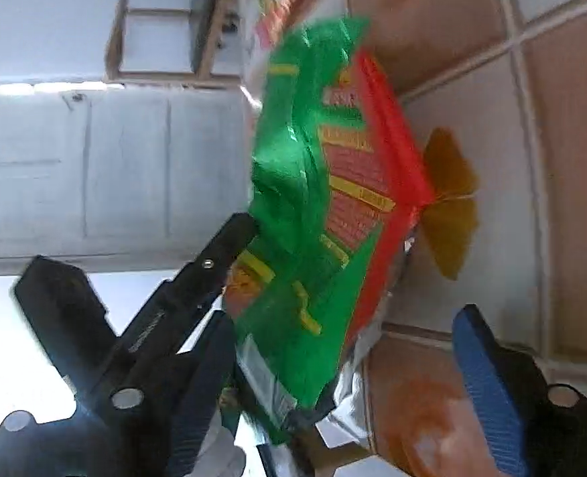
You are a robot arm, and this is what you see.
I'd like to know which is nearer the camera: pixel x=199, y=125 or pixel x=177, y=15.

Going with pixel x=177, y=15.

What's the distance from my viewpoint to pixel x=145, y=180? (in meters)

Around 1.80 m.

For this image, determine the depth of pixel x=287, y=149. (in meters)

Maybe 0.21 m.

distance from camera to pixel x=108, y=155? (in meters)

Estimated at 1.74 m.

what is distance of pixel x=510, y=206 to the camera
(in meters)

Looks like 0.11 m.

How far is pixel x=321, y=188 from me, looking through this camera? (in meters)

The depth is 0.19 m.

